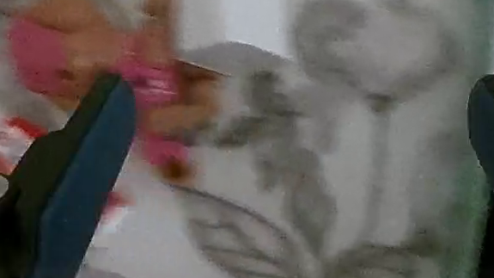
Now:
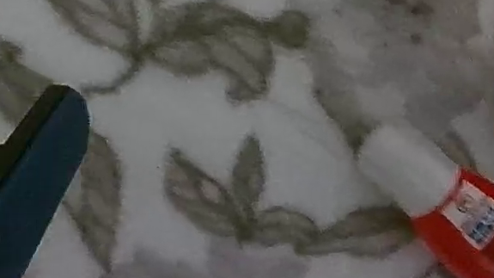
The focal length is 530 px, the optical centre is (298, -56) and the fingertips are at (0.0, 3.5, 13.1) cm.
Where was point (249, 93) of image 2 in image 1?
out of view
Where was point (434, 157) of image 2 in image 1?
out of view
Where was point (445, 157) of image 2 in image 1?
[4, 110]
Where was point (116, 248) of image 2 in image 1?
out of view
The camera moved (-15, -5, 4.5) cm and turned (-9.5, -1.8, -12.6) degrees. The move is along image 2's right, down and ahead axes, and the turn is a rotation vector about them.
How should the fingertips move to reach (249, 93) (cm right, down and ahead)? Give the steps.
Same point in image 1: out of view, so can't triangulate
Depth by eye ≈ 14.0 cm
Right of the camera ≈ -1.3 cm
Down from the camera ≈ 4.1 cm
Offset = (right, down, depth) - fingertips = (-1.3, 4.1, 14.0) - (0.0, 3.5, 13.1) = (-1.3, 0.6, 0.9) cm
Would closing now pinch that exact spot? maybe
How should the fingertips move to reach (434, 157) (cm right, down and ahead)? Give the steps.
Same point in image 1: out of view, so can't triangulate
Depth by eye ≈ 12.9 cm
Right of the camera ≈ 3.6 cm
Down from the camera ≈ 5.6 cm
Offset = (right, down, depth) - fingertips = (3.6, 5.6, 12.9) - (0.0, 3.5, 13.1) = (3.6, 2.1, -0.2) cm
Would closing now pinch that exact spot? no
